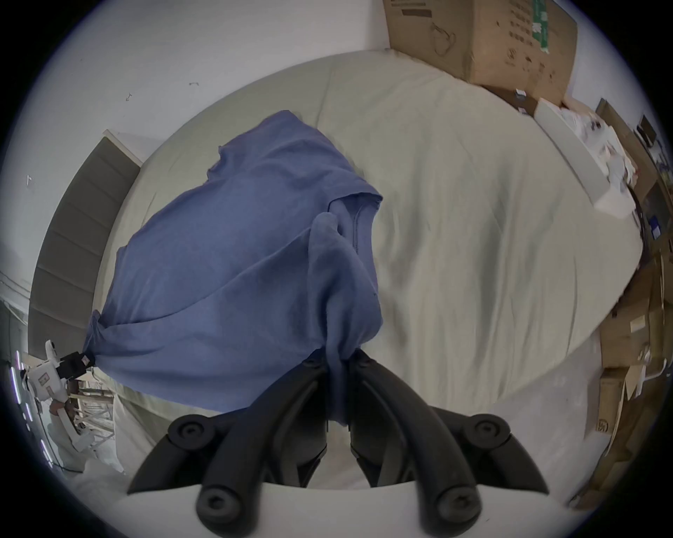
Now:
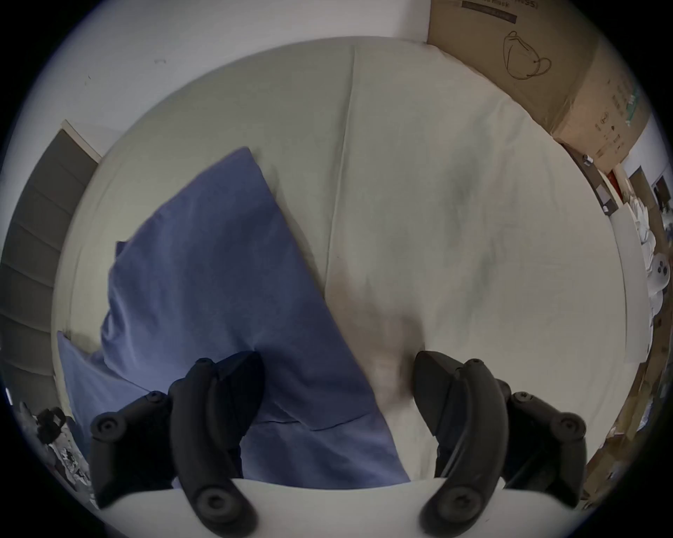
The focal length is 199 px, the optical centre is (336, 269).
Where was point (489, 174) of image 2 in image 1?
[385, 99]
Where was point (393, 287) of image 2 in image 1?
[337, 127]
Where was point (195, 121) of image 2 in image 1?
[246, 113]
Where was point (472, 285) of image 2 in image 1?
[368, 123]
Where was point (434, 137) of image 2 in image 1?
[360, 95]
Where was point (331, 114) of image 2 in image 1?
[317, 97]
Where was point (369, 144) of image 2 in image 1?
[332, 103]
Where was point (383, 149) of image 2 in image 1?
[337, 103]
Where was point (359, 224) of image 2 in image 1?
[326, 119]
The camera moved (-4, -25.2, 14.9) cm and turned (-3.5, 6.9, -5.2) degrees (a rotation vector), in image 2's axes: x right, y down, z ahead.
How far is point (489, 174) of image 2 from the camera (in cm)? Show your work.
Same point in image 1: (385, 99)
Lens distortion: too large to triangulate
Depth: about 12.3 cm
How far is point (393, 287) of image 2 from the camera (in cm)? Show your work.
Same point in image 1: (337, 127)
Lens distortion: too large to triangulate
Depth: about 10.4 cm
